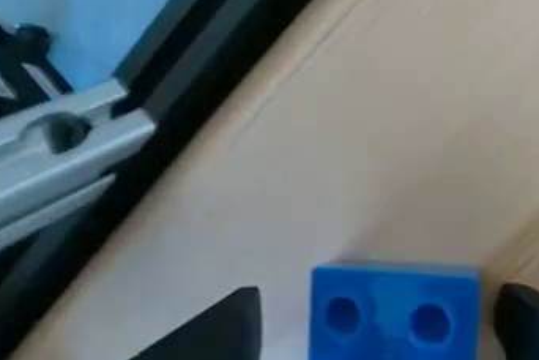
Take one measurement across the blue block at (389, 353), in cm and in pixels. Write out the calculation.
Real size ≈ 3.2 cm
Edges: (310, 349), (475, 358)
Apparent size = √((475 − 310)² + (358 − 349)²) = 165 px
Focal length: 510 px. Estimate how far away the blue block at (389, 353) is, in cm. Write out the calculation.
Distance = focal length × real size / apparent size = 510 × 3.2 / 165 = 9.9 cm
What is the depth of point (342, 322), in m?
0.100
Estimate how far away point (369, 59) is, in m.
0.123
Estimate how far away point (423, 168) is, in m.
0.119
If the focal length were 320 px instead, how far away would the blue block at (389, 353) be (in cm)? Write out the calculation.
Distance = focal length × real size / apparent size = 320 × 3.2 / 165 = 6.2 cm
